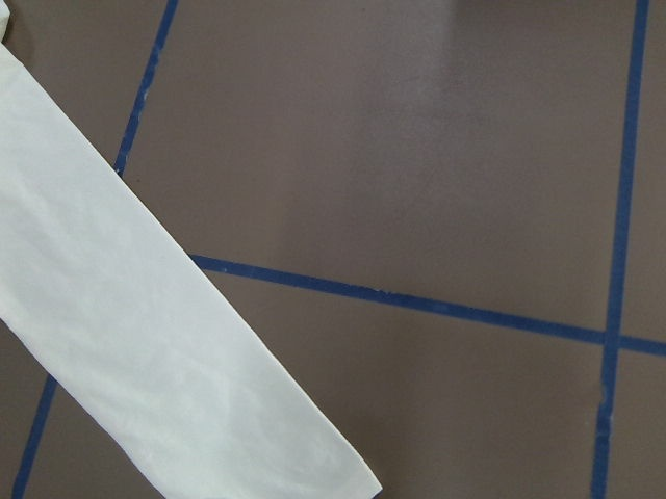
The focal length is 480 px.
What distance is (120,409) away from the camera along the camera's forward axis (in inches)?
14.12

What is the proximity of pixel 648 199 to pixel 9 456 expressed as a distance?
20.32 inches

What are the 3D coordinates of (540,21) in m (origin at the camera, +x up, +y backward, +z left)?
(0.188, -0.397, -0.170)

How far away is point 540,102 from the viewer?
381 mm

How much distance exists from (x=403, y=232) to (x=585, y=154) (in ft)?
0.499

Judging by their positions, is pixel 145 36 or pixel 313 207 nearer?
pixel 313 207

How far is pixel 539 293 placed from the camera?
1.150 ft

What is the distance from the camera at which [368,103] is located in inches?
15.55

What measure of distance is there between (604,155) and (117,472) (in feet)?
1.424

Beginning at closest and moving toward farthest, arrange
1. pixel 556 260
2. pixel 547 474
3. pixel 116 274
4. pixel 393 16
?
pixel 547 474
pixel 556 260
pixel 116 274
pixel 393 16

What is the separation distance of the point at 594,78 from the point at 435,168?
0.482ft

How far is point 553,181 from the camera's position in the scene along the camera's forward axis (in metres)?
0.367

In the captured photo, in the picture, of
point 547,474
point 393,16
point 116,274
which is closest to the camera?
point 547,474

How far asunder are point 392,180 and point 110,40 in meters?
0.286

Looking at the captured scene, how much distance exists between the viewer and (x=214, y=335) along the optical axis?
36.5 cm

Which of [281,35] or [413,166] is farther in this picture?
[281,35]

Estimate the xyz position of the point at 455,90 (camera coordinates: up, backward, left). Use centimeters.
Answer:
(12.7, -39.0, -9.8)

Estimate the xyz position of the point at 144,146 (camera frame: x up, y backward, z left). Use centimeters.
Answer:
(8.6, -40.6, 16.0)

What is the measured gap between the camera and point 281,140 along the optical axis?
395 mm

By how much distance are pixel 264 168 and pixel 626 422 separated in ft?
1.057

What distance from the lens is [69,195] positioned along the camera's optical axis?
0.402m

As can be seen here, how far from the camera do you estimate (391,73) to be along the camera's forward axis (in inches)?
15.70

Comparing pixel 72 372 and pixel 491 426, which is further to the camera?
pixel 72 372
